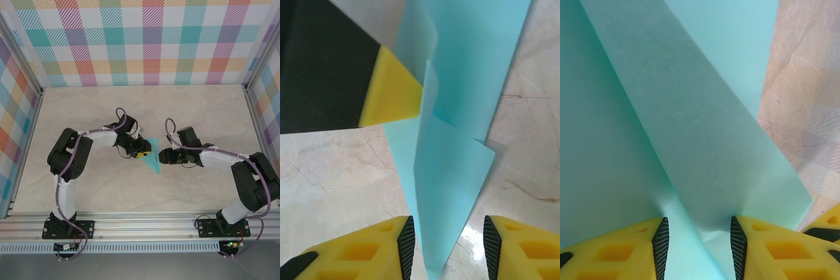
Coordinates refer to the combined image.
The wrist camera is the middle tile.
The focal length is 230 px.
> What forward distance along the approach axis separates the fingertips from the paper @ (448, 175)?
In the gripper's forward direction, the gap from the tips to the paper @ (448, 175) measures 4.9 centimeters.
